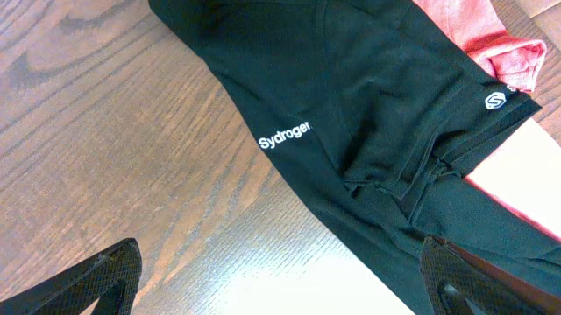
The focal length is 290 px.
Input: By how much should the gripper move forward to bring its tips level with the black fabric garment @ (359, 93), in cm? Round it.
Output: 23 cm
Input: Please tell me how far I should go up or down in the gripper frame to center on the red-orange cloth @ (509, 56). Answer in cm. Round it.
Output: 4 cm up
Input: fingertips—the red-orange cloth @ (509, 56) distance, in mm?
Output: 335 mm
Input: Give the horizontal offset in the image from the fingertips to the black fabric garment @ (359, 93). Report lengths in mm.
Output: 84 mm to the right
